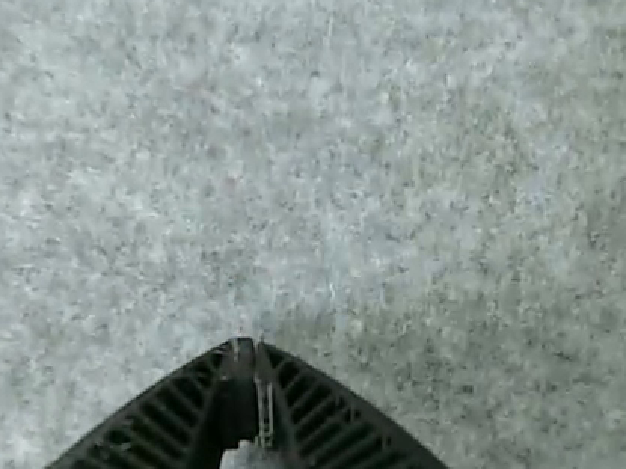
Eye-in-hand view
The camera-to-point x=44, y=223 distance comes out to 134 mm.
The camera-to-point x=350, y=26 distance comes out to 138 mm.
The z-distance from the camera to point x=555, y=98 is 137 mm.
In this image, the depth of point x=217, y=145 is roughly 136 mm.
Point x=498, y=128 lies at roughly 136 mm from the camera.
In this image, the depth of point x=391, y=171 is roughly 135 mm.
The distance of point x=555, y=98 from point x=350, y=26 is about 42 mm.
